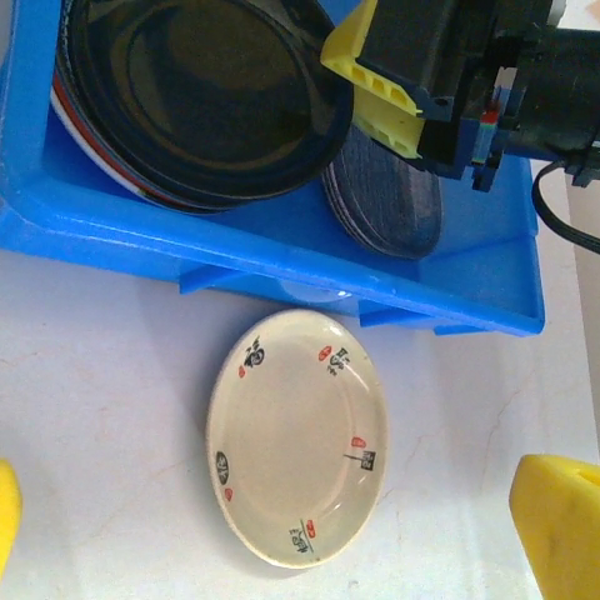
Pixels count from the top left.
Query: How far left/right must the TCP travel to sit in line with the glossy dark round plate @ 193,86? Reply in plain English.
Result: 3 centimetres left, roughly.
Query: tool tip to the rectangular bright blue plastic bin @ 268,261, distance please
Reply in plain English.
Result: 11 centimetres in a straight line.
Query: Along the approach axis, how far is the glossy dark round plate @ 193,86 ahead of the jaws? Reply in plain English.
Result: 19 centimetres forward.
